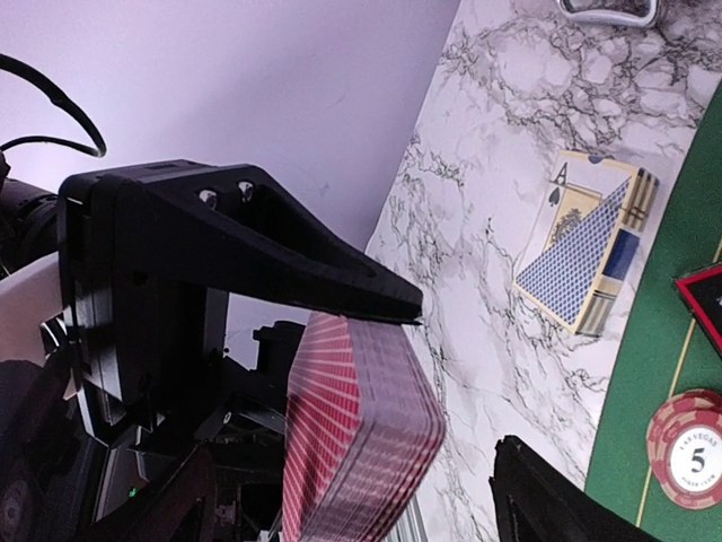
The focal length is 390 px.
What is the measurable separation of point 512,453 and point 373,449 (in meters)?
0.04

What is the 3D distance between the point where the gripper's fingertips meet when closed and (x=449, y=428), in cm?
22.8

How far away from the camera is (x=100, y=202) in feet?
0.27

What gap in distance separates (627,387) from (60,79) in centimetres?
70.8

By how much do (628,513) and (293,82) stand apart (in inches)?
21.69

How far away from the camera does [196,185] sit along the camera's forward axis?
9.5cm

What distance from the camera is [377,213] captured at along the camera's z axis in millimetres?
616

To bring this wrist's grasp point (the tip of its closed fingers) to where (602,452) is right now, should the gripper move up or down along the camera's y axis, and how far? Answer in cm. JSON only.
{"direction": "down", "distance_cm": 4.0}

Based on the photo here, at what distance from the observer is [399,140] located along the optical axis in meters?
0.55

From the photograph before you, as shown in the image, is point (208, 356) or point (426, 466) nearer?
point (426, 466)

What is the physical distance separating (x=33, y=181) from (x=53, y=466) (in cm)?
67.5

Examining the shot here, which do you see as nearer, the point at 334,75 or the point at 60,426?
the point at 60,426

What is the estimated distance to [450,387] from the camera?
30.7 cm

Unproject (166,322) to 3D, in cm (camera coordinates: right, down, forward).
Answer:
(-6.0, 1.8, 11.6)

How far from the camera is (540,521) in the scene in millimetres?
64

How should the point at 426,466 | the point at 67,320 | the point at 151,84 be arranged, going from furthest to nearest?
the point at 151,84
the point at 67,320
the point at 426,466

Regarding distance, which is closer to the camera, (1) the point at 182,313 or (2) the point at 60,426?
(2) the point at 60,426

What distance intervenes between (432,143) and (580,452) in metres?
0.36

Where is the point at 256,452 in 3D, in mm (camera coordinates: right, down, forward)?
(-33, 64, 122)

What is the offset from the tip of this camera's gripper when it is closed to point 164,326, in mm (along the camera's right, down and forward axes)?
(-62, -33, 21)

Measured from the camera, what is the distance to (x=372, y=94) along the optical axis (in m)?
0.50

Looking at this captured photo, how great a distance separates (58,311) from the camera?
9.6 cm

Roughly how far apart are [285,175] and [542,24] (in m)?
0.41

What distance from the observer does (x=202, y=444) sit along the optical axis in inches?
3.46

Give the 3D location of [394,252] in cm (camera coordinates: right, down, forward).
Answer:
(5.3, -2.0, 48.8)

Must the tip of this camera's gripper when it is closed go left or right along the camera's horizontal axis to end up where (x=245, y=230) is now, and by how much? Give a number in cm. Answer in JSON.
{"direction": "left", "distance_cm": 2.6}

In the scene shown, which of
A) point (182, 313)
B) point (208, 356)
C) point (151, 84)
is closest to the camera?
point (182, 313)
